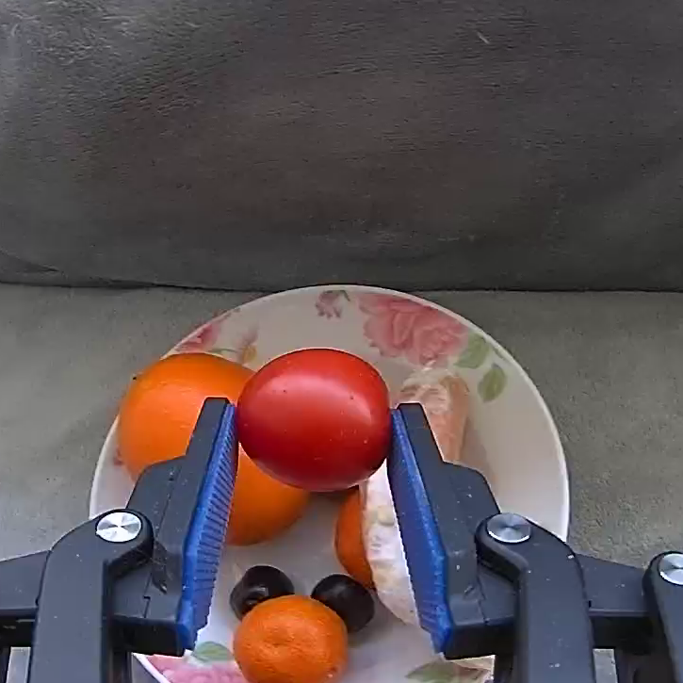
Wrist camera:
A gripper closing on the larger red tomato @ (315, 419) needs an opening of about 1.2 in.
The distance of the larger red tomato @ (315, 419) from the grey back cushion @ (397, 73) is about 4.6 in.
